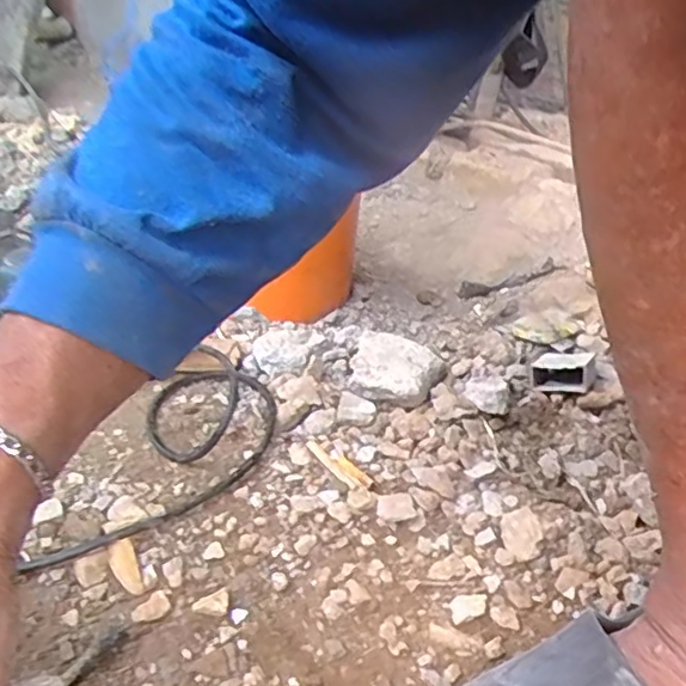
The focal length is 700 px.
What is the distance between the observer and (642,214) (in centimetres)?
21.6

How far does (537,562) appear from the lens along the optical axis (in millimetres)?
478

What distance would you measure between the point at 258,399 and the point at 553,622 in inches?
12.04

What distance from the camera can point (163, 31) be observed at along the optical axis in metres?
0.274

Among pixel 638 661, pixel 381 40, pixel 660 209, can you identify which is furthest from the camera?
pixel 638 661

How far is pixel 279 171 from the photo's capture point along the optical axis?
10.90 inches

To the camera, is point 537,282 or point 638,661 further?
point 537,282

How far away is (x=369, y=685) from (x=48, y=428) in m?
0.260

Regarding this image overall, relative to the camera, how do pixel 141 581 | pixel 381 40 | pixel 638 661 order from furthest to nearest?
pixel 141 581, pixel 638 661, pixel 381 40

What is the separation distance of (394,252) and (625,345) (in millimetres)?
660

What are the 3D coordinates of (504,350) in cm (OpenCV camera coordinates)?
(16.6, 0.8, 71.3)

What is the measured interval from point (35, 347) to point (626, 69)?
0.209 m

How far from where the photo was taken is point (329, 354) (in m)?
0.680

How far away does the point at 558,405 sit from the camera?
2.148 feet

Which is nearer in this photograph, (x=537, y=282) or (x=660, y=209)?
(x=660, y=209)

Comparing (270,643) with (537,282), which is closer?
(270,643)

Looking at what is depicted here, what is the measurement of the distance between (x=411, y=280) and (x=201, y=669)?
0.551 metres

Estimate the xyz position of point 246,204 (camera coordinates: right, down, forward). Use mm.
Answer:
(-37, -53, 270)

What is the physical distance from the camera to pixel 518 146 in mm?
1080

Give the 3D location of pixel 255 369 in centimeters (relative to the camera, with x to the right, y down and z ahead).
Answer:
(-8.3, 2.5, 65.7)

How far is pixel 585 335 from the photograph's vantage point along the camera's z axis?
29.04 inches

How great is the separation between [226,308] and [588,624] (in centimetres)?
25.2

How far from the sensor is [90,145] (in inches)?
10.58
